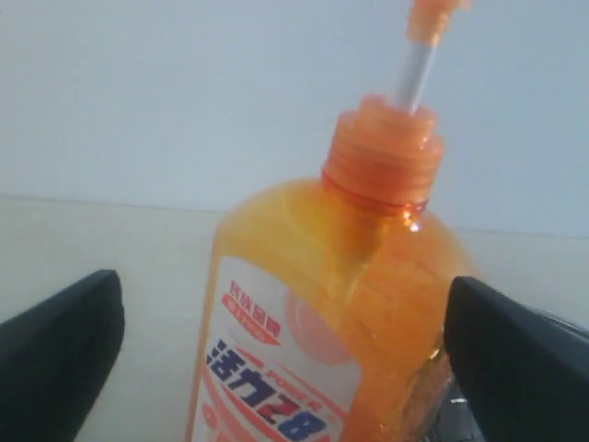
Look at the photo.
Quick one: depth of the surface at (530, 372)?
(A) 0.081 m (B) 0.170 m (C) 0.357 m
(A)

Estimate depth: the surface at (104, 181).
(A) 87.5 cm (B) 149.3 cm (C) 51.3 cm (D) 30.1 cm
(C)

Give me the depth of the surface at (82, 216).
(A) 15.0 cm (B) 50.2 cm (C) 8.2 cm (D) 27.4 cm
(B)

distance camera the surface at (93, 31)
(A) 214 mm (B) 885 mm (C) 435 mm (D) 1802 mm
(C)

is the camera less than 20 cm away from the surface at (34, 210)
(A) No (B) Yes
(A)

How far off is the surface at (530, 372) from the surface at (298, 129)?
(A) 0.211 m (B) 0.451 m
(B)

